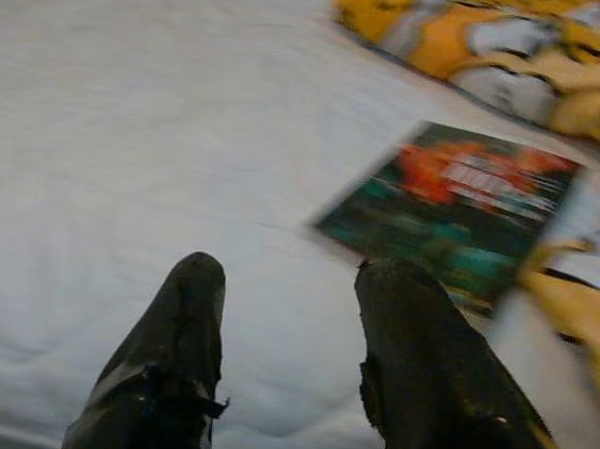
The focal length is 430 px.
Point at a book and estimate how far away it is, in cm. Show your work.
Location: (461, 201)
Endpoints: (384, 164), (533, 243)
Size in the image = √((533 − 384)² + (243 − 164)²) = 169 px
Physical size ≈ 13.9 cm
Distance from the camera = focal length × physical size / size in the image = 430 × 13.9 / 169 = 35.4 cm
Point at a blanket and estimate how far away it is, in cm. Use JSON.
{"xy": [518, 47], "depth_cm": 45.5}
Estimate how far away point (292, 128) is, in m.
0.47
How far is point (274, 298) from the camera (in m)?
0.32
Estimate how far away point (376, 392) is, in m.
0.08
